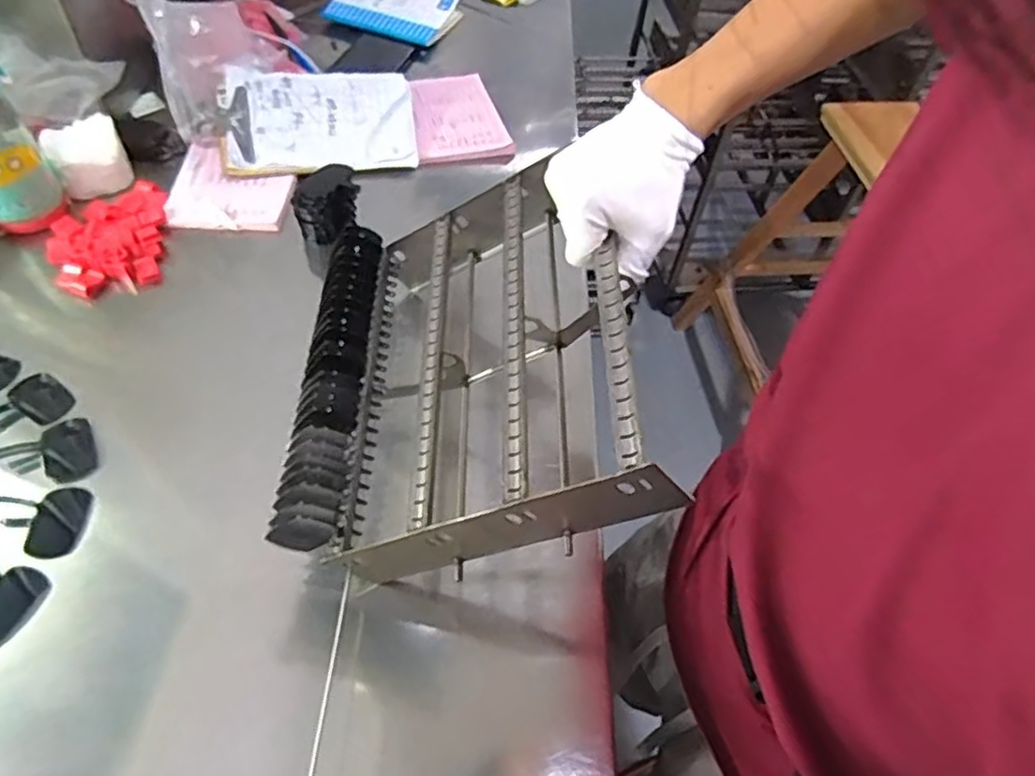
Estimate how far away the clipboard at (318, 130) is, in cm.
80.6
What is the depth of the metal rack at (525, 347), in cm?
52.1
